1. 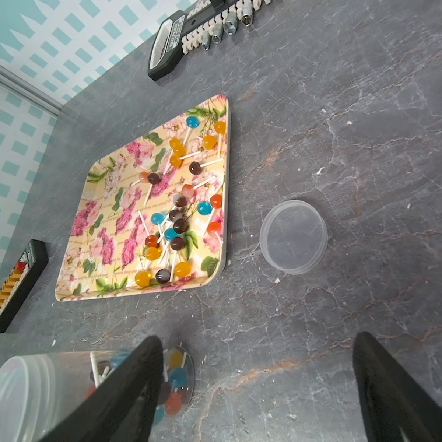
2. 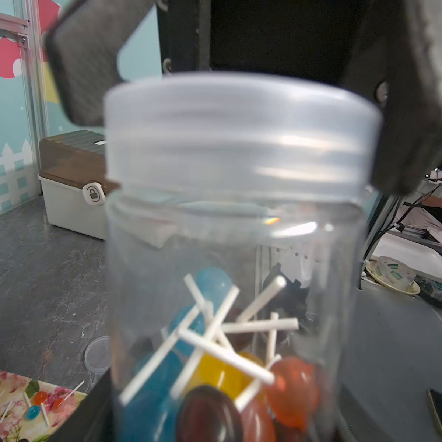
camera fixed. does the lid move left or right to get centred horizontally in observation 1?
Left
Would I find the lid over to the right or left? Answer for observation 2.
Left
